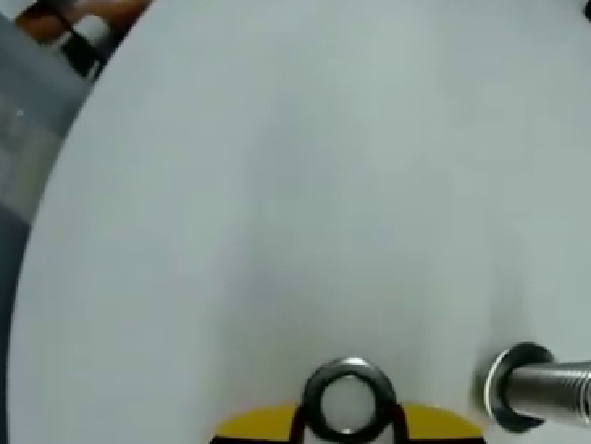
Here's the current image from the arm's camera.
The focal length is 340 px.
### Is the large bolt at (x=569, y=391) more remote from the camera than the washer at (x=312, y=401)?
No

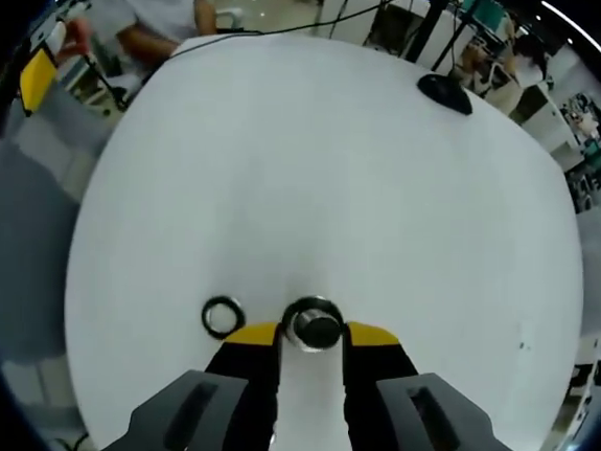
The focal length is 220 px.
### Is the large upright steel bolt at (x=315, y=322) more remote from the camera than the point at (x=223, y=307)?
No

